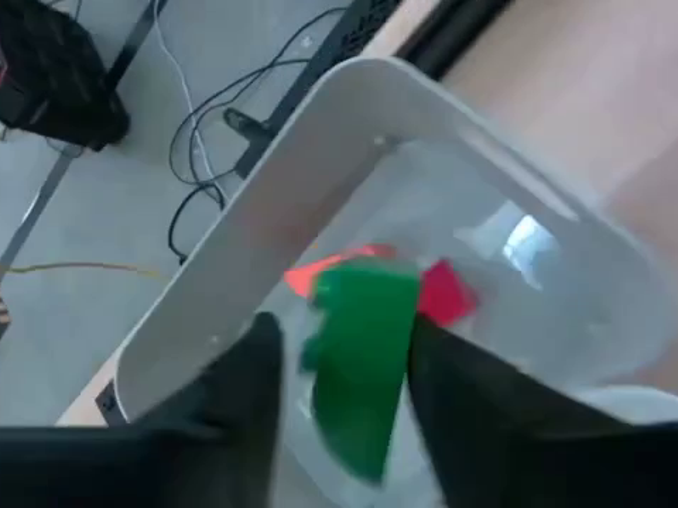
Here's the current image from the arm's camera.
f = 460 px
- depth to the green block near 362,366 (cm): 9.5
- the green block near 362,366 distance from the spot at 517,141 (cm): 16.4
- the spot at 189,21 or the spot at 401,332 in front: spot at 401,332
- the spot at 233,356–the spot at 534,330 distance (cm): 16.8
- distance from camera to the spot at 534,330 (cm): 21.0
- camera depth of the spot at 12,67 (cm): 121.9
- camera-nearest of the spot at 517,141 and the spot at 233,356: spot at 233,356
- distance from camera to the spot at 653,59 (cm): 20.0
